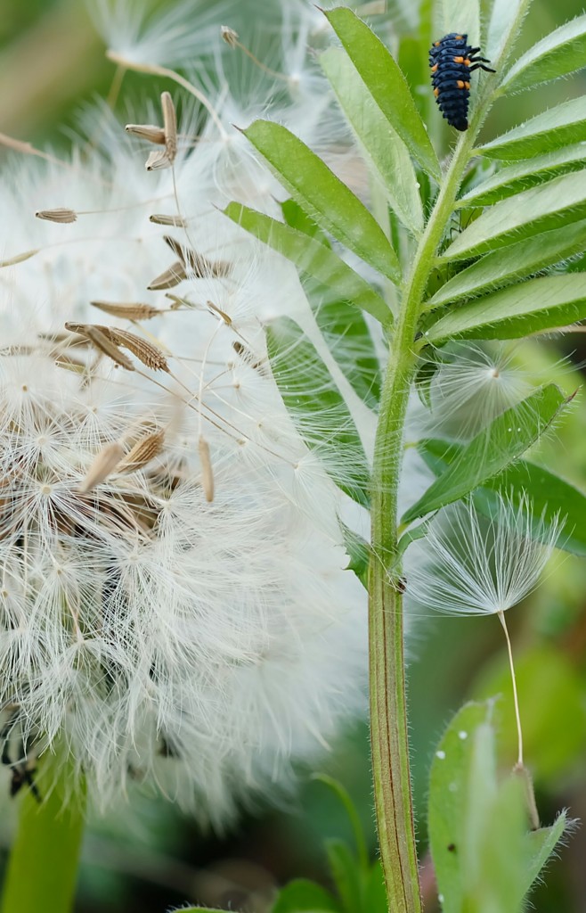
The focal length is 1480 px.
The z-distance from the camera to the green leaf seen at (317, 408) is 7.8 cm.
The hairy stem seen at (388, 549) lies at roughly 7.3 cm from the camera.
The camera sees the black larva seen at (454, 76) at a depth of 7.1 cm.
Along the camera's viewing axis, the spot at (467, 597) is 7.8 cm out.
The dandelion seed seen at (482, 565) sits 7.8 cm from the camera.
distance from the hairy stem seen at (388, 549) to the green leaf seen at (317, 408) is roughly 1.0 cm
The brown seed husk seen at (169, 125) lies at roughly 8.6 cm from the camera.
